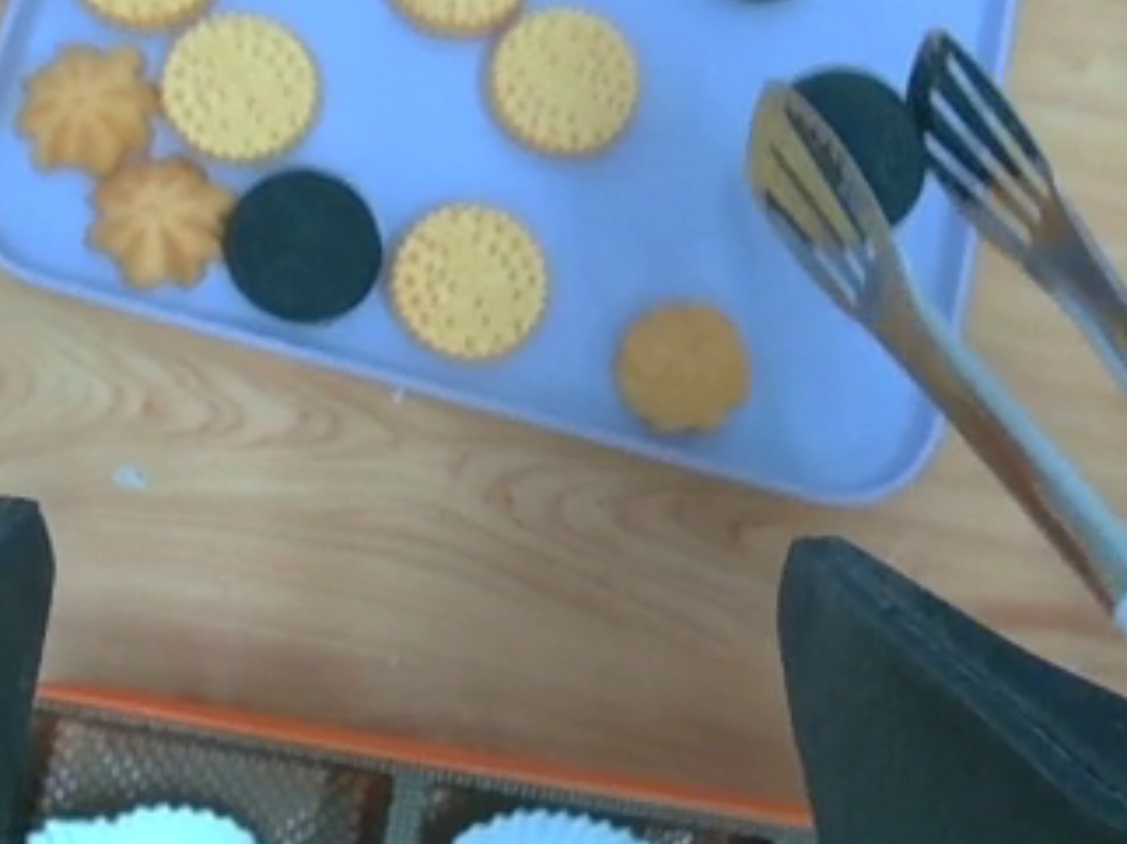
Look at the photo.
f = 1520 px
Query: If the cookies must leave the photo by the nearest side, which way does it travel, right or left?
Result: Left
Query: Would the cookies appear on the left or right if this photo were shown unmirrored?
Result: Left
